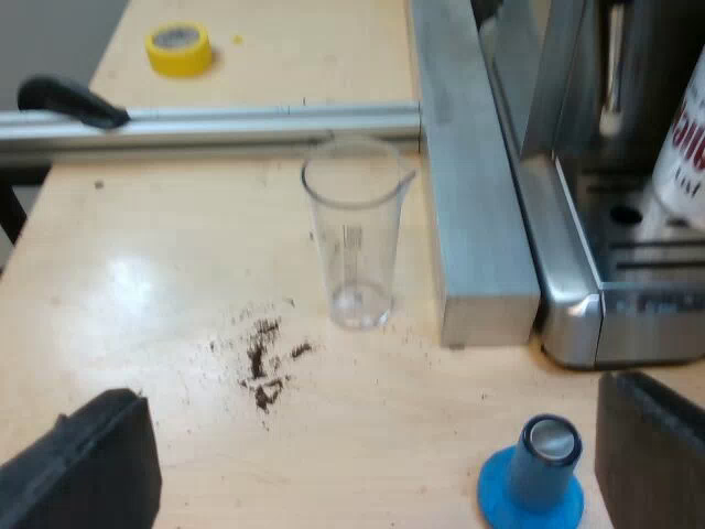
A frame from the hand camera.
For the yellow tape roll and the blue tamper, whose distance to the camera is larger?
=> yellow tape roll
Do you know how wide the yellow tape roll is (m)? No need to be exact. Number only.
=> 0.06
Distance from the white mug at x=685, y=154 to the espresso machine at x=573, y=298 (m)? No need to be exact. Number only.
=> 0.10
If you stretched a string from the yellow tape roll at x=177, y=50 straight to the bench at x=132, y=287, how long would it be (m)? No need to be exact. Number only.
=> 0.25
